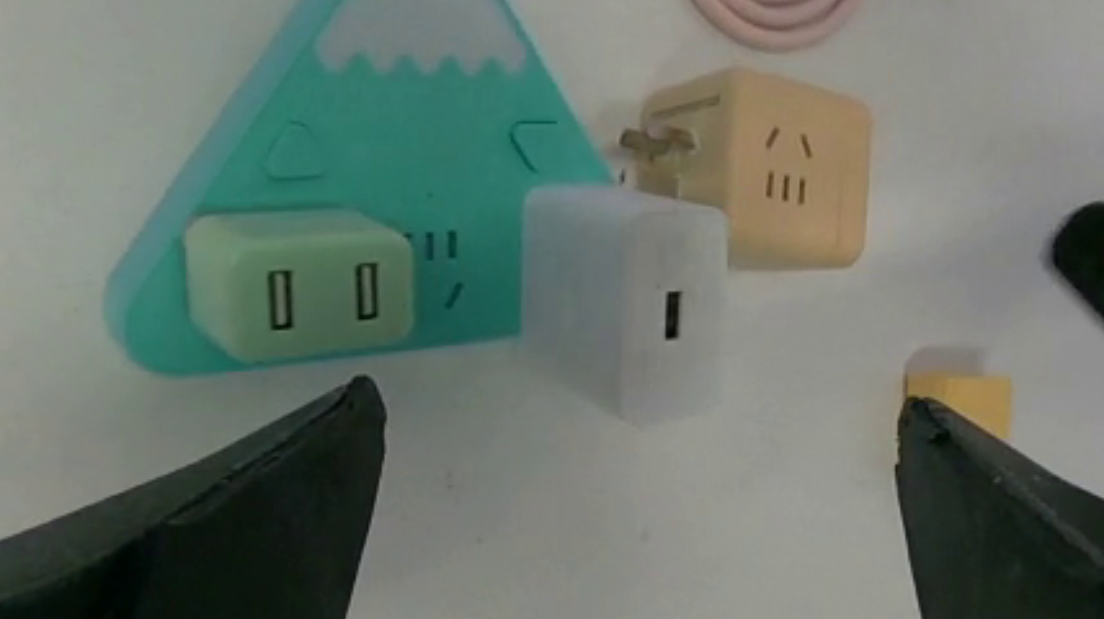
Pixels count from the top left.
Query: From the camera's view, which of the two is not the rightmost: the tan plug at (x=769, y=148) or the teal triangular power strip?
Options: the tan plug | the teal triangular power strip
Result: the teal triangular power strip
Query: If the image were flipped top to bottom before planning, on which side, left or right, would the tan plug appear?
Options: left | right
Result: right
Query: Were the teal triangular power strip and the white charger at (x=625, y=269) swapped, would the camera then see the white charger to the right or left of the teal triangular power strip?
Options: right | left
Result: left
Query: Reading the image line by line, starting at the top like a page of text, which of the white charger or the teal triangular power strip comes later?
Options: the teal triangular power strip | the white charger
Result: the white charger
